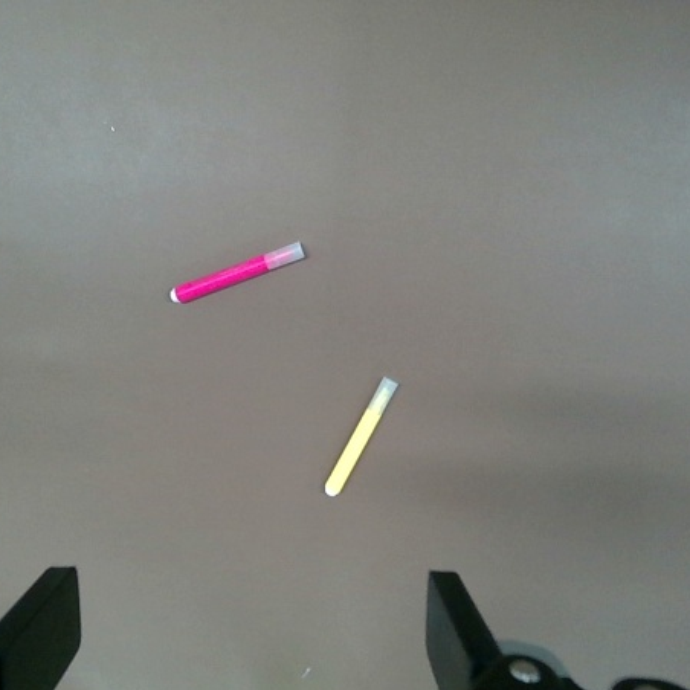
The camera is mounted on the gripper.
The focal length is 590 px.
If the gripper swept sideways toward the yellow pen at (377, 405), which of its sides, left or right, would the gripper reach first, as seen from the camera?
Left.
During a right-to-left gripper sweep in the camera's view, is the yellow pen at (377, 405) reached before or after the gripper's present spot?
Before.
